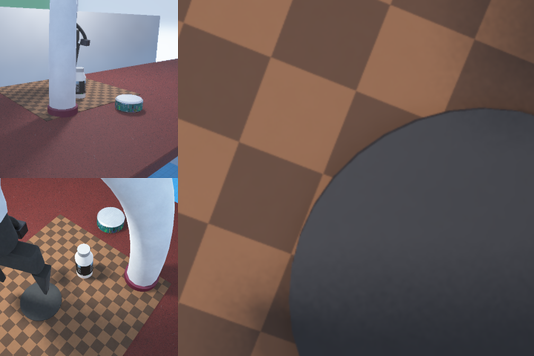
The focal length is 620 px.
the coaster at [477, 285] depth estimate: 17.3 cm
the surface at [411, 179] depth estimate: 16.6 cm
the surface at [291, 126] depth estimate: 16.6 cm
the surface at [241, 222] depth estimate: 17.0 cm
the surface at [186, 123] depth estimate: 16.4 cm
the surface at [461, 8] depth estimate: 16.2 cm
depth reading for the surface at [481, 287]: 17.3 cm
